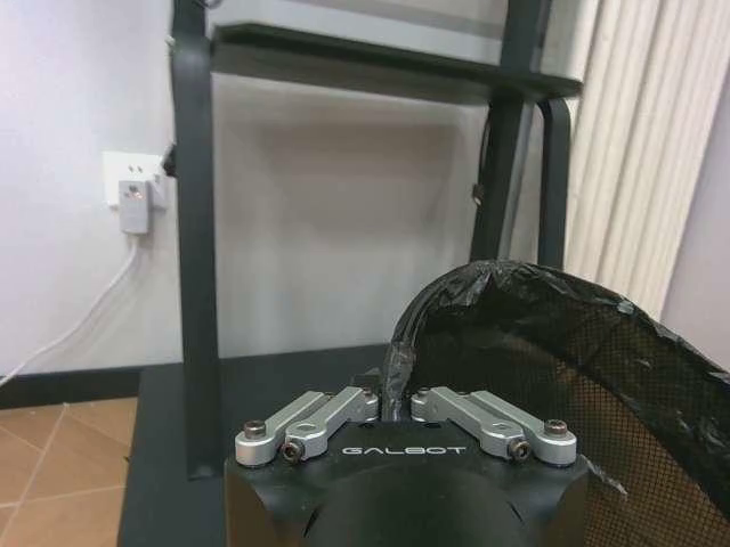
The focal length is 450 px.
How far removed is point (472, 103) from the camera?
2.545ft

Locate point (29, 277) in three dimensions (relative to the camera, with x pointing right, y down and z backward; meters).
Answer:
(-0.543, -0.004, -0.714)

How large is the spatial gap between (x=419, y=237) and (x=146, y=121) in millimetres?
530

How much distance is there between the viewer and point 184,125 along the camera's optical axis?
1.577 ft

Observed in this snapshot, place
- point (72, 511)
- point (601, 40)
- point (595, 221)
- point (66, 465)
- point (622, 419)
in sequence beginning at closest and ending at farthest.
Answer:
point (622, 419), point (72, 511), point (66, 465), point (601, 40), point (595, 221)

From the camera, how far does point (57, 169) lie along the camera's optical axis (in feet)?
2.236

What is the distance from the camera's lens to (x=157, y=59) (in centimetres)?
68.0

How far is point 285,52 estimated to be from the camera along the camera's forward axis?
46.7 centimetres

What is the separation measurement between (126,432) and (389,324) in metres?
0.521

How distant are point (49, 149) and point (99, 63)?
0.494 ft

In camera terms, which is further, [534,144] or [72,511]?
[534,144]

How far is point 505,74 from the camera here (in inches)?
21.75

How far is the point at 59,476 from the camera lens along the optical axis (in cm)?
62.9

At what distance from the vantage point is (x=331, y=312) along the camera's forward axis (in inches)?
35.67

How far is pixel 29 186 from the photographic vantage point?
0.677 meters

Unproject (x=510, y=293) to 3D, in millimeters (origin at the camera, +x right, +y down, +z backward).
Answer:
(86, 8, -269)

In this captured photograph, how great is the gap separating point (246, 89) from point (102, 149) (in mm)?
245

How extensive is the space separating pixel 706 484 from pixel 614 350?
0.084m

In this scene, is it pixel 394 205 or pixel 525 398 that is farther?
pixel 394 205

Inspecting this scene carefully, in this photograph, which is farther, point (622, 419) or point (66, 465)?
point (66, 465)

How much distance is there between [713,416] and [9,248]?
2.894 feet

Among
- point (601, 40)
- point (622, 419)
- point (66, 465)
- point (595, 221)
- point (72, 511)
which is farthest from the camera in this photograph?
point (595, 221)

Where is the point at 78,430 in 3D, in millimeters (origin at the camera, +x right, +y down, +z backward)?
(-469, 244, -722)
